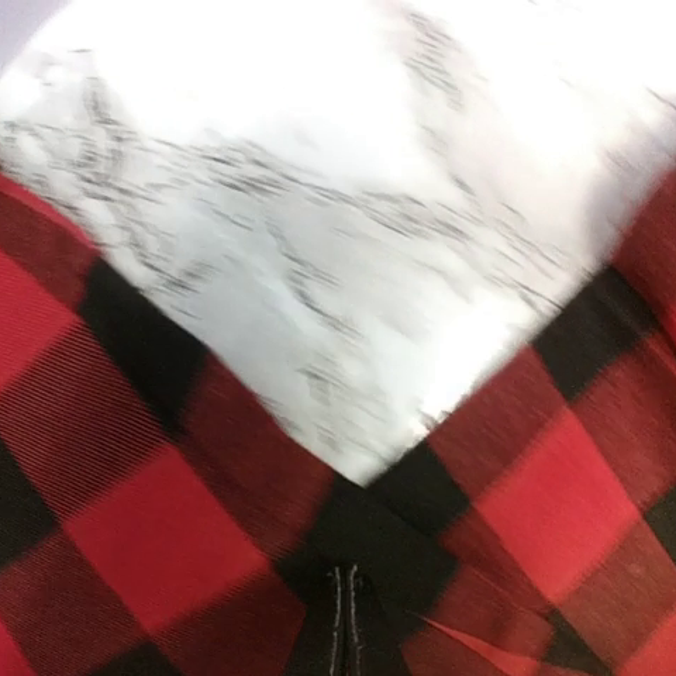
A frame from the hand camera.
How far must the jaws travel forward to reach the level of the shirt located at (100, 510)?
Something like 0.5 inches.
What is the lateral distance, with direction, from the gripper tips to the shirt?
Probably 2.3 inches left.
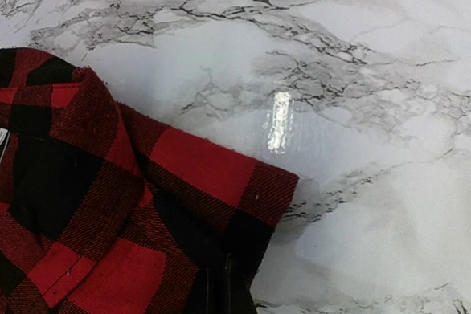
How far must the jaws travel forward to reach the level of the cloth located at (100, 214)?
Something like 0.6 inches.
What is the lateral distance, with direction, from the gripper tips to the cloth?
Probably 1.6 inches left.
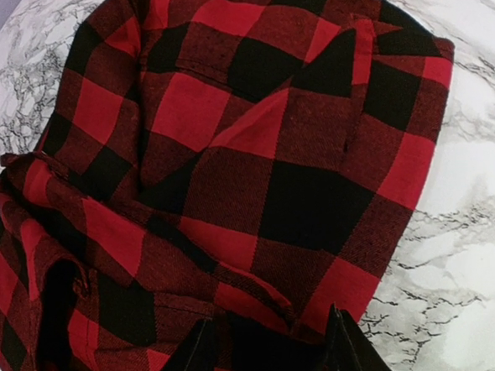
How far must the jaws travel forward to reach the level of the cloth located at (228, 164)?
Something like 2.6 inches.
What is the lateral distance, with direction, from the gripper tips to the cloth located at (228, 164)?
Probably 0.7 inches left.
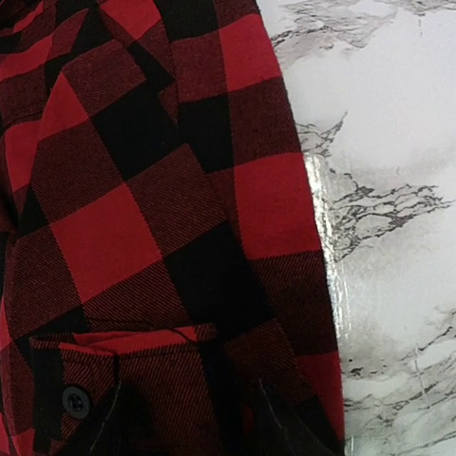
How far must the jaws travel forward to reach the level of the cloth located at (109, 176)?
Something like 2.8 inches.
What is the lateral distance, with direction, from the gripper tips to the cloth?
Probably 1.4 inches left.
